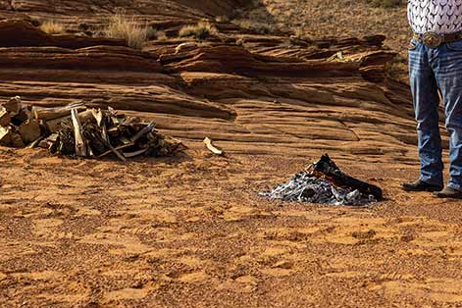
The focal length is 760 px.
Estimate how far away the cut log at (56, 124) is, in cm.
848.4
